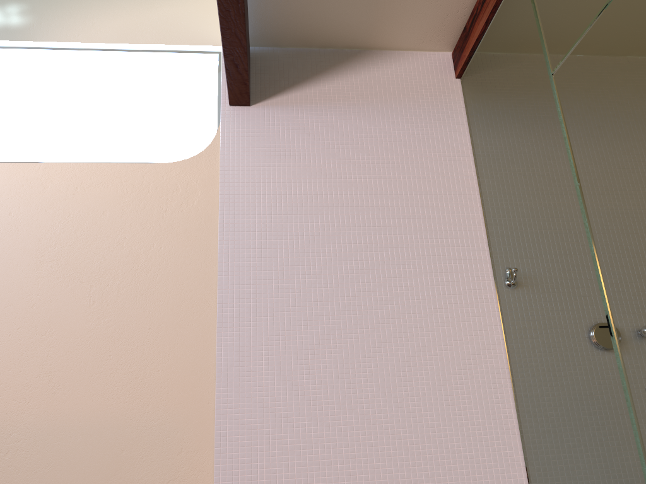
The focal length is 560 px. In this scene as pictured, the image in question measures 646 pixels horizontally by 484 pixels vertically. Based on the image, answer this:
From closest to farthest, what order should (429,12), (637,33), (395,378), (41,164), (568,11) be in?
(637,33) < (568,11) < (395,378) < (41,164) < (429,12)

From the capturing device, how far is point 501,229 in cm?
211

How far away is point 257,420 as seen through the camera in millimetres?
1940

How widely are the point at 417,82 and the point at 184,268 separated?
4.38 ft

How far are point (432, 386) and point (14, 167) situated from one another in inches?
71.2

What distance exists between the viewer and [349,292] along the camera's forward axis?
212cm

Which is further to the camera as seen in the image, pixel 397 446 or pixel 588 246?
pixel 397 446

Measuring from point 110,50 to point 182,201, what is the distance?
851 millimetres

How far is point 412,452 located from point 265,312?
0.72 meters

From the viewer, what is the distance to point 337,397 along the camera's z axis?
199cm

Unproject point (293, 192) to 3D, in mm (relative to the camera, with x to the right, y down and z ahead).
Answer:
(-118, -289, 2249)

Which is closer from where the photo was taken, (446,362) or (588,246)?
(588,246)

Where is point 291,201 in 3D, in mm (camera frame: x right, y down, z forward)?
(-125, -252, 2234)

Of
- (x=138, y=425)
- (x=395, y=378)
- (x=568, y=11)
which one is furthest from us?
(x=395, y=378)

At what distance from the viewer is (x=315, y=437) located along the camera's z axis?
6.36 feet

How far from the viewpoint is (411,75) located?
100.0 inches

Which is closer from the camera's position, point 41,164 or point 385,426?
point 385,426

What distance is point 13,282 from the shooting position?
2.02 meters

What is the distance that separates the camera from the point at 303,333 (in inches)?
80.6

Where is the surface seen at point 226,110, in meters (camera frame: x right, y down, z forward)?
(-0.41, -0.65, 2.38)

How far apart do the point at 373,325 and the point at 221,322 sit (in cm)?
56

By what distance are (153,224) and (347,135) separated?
884 millimetres

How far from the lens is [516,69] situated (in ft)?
6.51
